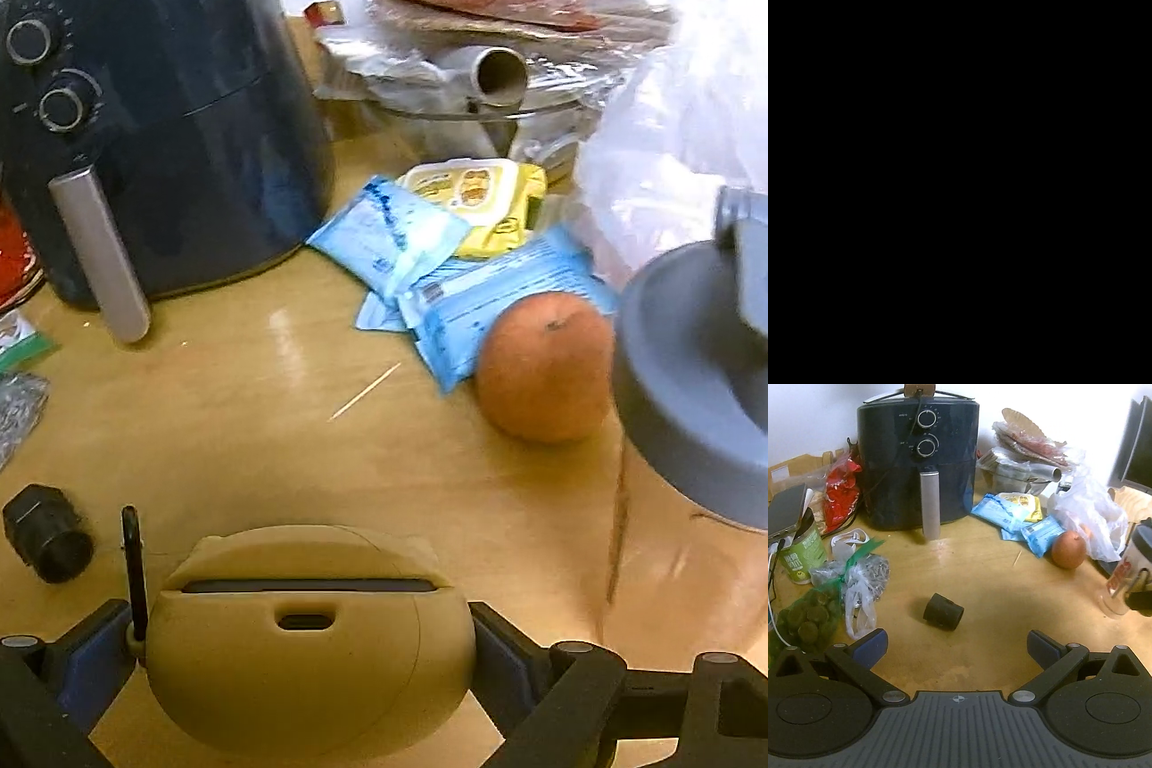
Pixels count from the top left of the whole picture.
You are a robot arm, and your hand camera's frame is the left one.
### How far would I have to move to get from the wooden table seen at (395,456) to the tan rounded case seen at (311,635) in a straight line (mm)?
265 mm

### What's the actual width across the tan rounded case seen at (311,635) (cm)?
6.1 cm

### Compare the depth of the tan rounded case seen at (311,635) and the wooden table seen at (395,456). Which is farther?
the wooden table

